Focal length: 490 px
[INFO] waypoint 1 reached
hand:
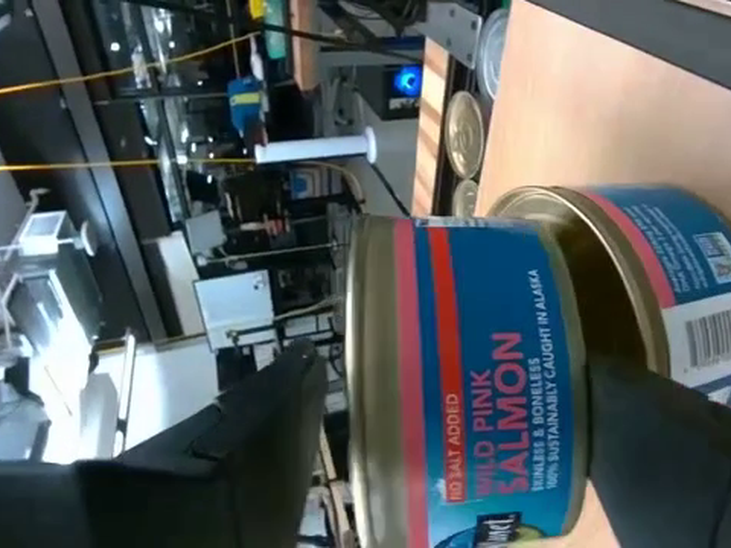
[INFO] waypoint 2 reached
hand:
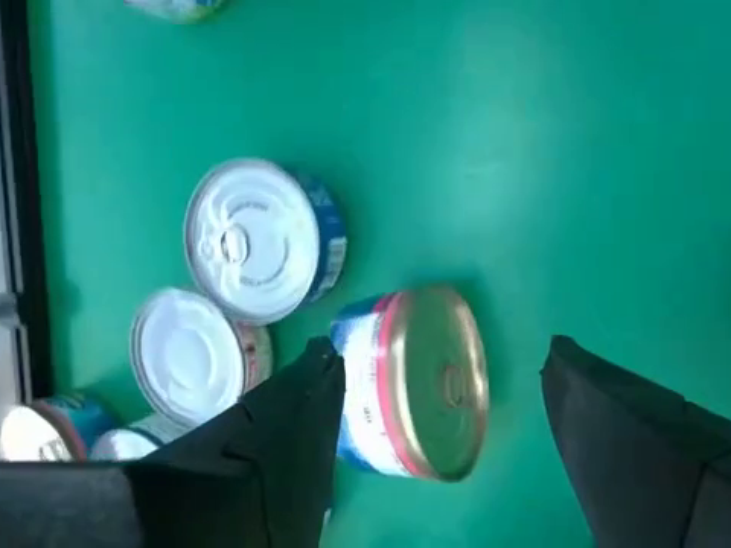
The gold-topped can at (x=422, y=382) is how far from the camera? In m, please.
0.19m.

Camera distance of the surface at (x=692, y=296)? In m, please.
0.21m.

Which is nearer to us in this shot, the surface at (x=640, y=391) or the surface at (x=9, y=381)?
The surface at (x=640, y=391).

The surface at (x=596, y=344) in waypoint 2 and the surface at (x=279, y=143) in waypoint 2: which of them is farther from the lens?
The surface at (x=279, y=143) in waypoint 2.

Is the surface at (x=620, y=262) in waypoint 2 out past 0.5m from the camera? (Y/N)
N.

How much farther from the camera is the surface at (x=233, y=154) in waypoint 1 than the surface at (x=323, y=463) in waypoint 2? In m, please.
4.02m.

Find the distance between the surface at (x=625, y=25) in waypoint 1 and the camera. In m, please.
0.15m.

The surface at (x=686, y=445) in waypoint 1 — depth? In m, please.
0.06m.

